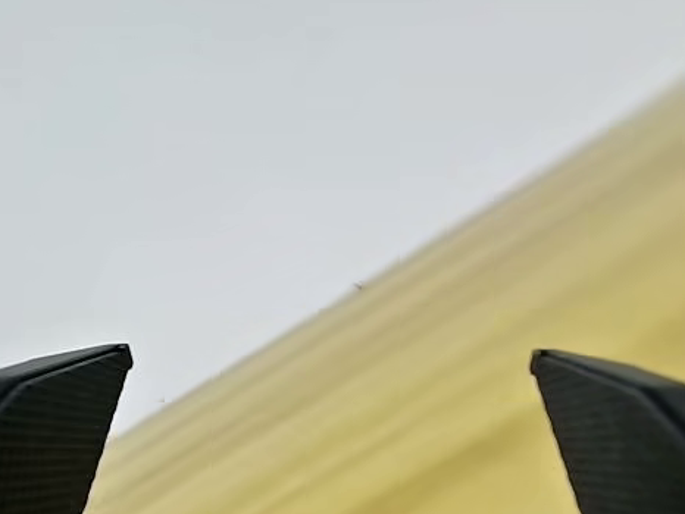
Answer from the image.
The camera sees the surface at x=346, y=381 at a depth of 45.6 centimeters.
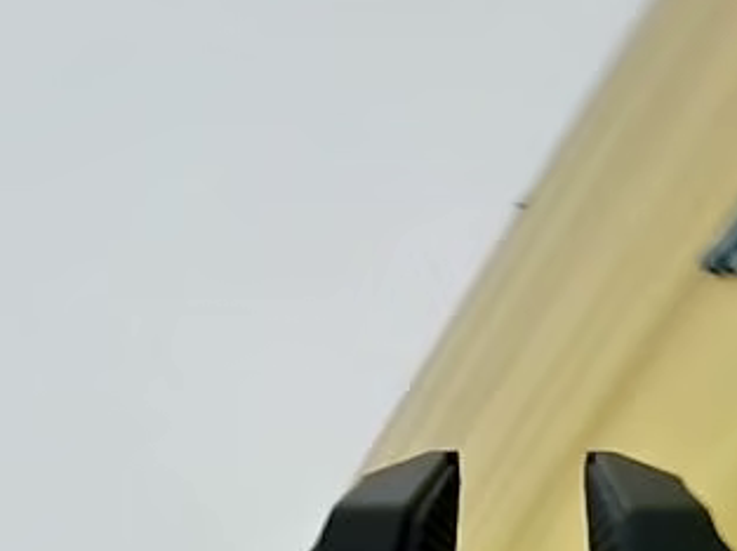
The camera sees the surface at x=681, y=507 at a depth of 6.8 centimeters.
